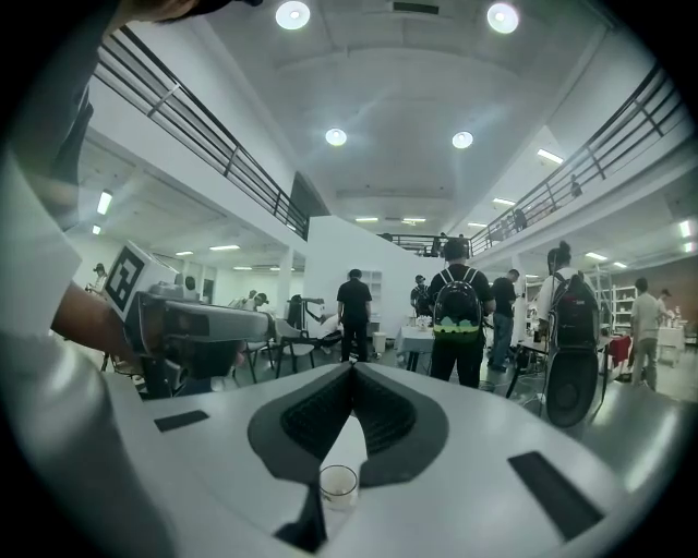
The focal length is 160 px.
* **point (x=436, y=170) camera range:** 5.52 m.
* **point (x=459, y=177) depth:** 5.57 m.
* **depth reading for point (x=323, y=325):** 3.82 m.
